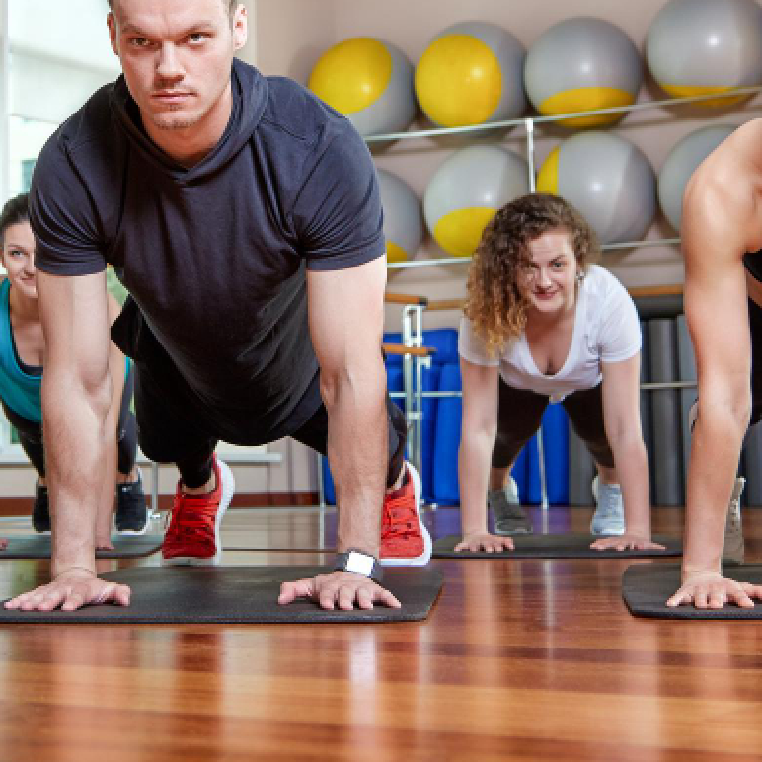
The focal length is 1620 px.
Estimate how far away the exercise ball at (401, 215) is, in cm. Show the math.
Edge pixels: (388, 170), (398, 262)
Real span ≈ 39.5 cm
Span in the image = sqrt((398 - 388)^2 + (262 - 170)^2) = 93 px
Distance from the camera = focal length * real span / span in the image = 1620 * 39.5 / 93 = 688.1 cm
